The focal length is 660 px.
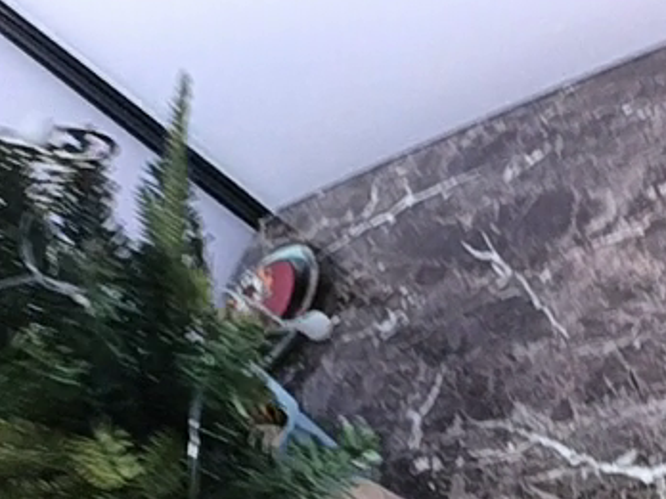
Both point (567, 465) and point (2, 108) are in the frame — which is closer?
point (567, 465)

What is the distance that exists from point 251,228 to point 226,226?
4.5 cm

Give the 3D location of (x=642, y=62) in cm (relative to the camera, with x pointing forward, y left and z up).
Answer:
(51.6, -27.0, 16.5)

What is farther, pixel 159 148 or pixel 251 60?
pixel 159 148

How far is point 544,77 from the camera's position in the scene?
636mm

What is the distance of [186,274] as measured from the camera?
9.77 inches

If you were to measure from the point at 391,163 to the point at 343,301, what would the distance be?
0.200 metres

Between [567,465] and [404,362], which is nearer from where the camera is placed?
[567,465]

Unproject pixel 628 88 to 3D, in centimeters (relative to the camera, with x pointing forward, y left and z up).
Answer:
(50.9, -25.1, 13.8)

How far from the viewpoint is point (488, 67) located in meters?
0.657

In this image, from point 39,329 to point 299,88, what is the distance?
0.615 m

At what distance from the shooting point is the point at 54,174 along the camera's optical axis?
0.263 m

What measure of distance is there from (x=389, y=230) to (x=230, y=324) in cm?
43.5

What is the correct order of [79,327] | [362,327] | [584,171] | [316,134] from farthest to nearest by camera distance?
[316,134] → [362,327] → [584,171] → [79,327]

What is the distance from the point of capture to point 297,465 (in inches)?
9.41

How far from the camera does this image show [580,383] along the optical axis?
37.5 cm

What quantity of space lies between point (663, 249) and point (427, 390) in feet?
0.654

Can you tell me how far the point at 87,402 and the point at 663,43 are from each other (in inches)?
22.15

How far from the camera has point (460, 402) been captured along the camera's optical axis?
17.42 inches

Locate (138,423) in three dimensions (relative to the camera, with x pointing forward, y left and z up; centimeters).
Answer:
(24.4, 7.6, -6.8)

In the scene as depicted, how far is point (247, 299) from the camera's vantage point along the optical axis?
0.792m

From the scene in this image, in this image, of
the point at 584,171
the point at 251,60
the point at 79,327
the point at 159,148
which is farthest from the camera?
the point at 159,148

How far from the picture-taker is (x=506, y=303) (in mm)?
471
